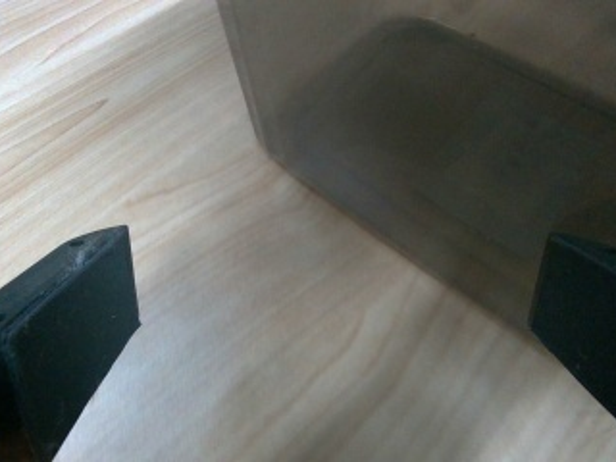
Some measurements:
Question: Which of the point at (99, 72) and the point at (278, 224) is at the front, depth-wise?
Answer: The point at (278, 224)

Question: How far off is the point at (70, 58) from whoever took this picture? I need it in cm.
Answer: 20.7 cm

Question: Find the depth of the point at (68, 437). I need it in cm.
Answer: 12.3 cm

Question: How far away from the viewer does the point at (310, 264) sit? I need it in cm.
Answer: 15.2 cm

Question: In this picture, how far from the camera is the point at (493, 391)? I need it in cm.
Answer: 13.2 cm

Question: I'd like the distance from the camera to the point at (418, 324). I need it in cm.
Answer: 14.2 cm

